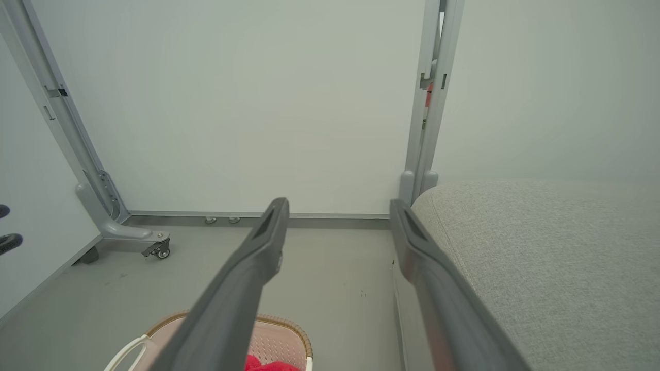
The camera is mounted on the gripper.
I want to know how far point column 576, row 58 is from the camera. Use cm. Answer: Estimated at 57 cm.
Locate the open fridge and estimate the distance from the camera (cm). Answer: This photo doesn't show any open fridge.
As seen in the photo, which lies farther from the camera: point column 234, row 296 or the basket at column 288, row 340? Answer: It's the basket at column 288, row 340.
